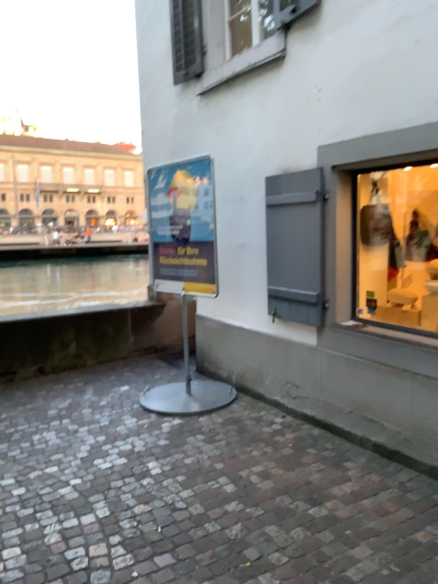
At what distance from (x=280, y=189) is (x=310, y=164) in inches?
13.6

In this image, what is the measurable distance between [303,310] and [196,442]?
1.33m

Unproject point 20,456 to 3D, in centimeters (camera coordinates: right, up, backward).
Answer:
(-148, -128, -364)

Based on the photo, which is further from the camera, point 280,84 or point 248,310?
point 248,310

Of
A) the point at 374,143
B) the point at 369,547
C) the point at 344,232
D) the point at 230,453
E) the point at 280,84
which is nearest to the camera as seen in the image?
the point at 369,547

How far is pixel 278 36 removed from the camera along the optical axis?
156 inches

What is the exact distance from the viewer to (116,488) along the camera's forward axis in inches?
120

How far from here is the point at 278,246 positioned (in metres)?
4.12

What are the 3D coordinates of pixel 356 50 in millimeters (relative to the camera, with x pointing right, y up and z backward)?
(937, 1600, -3314)

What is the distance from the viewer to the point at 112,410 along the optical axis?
4.53 metres

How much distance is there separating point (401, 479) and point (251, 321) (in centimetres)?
202

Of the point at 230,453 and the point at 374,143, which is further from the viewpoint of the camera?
the point at 230,453

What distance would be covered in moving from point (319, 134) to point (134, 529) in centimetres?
291

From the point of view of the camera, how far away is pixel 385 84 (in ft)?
10.3

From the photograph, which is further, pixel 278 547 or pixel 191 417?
pixel 191 417

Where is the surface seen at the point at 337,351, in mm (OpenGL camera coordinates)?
(907, -499, -3699)

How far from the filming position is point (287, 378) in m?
4.24

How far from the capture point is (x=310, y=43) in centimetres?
368

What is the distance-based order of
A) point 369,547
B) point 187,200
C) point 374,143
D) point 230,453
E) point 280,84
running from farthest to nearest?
point 187,200
point 280,84
point 230,453
point 374,143
point 369,547

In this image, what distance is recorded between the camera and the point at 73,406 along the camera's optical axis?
4.71 meters

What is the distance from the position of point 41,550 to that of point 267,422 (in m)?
2.09

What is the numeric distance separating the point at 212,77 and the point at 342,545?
4.19 metres

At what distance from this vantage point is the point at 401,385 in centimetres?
322
